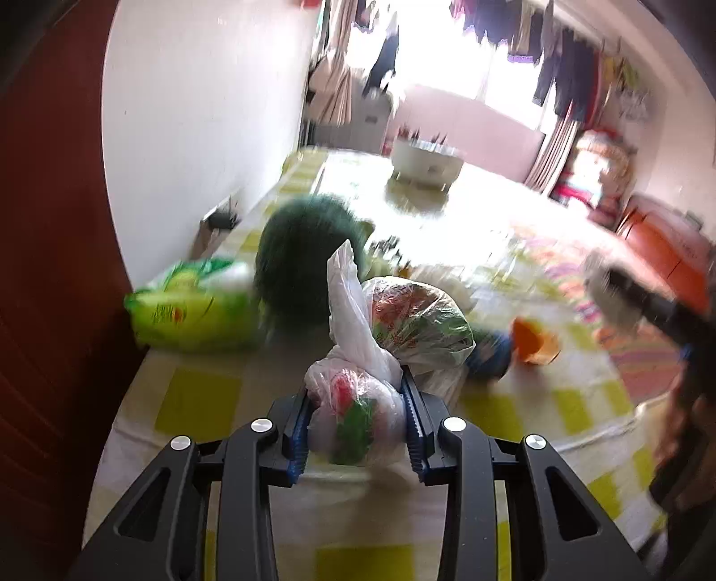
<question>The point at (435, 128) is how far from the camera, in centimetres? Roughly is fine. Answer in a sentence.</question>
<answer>From the viewpoint of this photo, the point at (435, 128) is 216 cm away.</answer>
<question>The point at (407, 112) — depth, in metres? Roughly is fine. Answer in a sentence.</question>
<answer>The range from the camera to the point at (407, 112) is 2.07 m.</answer>
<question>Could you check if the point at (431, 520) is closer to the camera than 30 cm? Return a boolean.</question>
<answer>True</answer>
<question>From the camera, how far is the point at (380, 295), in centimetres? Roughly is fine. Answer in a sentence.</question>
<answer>From the viewpoint of this photo, the point at (380, 295) is 12 cm away.</answer>
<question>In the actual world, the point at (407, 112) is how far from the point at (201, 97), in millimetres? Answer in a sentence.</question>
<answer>Measured in 3D, the distance from the point at (407, 112) to the point at (201, 97) is 2292 mm.</answer>
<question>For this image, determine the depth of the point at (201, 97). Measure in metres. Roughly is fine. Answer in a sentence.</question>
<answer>Seen from the camera, the point at (201, 97) lies at a depth of 0.38 m.</answer>
